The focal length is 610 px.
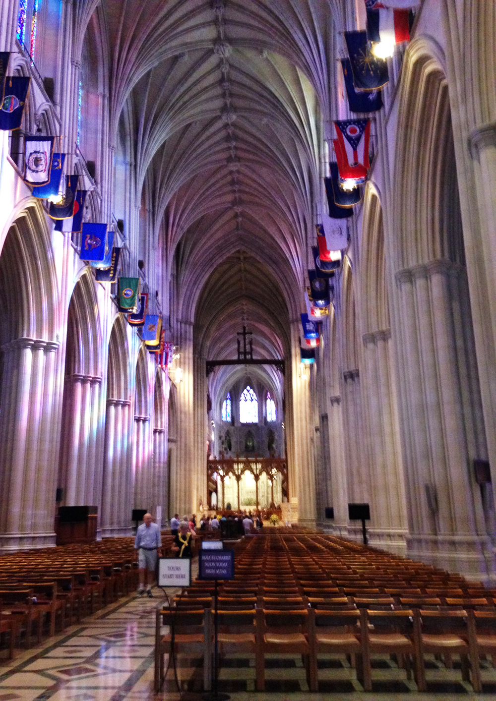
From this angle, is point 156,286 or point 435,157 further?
point 156,286

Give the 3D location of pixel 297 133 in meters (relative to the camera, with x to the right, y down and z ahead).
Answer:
(2.30, -10.02, 28.17)

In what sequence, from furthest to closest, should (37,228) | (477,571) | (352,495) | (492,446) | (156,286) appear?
(156,286) > (352,495) > (37,228) > (477,571) > (492,446)

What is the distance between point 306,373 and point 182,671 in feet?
107

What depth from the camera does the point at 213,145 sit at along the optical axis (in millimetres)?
32844

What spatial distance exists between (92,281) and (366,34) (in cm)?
1213

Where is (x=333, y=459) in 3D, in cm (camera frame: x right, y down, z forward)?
(357, 457, 2559)

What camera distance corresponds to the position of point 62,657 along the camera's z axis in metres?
6.29

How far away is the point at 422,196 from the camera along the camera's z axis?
12156 mm

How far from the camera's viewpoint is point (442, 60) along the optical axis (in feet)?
31.1

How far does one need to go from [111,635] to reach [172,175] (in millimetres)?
27898

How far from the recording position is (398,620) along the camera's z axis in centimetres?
503

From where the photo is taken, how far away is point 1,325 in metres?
17.1

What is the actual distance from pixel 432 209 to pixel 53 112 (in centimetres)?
1066

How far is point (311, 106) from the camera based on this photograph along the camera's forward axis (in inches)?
1070

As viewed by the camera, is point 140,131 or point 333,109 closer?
point 333,109

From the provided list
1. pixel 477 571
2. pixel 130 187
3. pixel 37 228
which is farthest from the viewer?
pixel 130 187

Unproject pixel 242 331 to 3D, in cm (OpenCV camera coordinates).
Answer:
(-58, -193, 6172)

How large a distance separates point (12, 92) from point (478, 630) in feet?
39.7

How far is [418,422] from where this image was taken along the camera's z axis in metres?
11.7

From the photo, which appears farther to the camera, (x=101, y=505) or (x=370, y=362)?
(x=101, y=505)

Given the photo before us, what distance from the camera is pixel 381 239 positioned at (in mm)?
16094

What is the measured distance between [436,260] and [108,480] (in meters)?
16.7
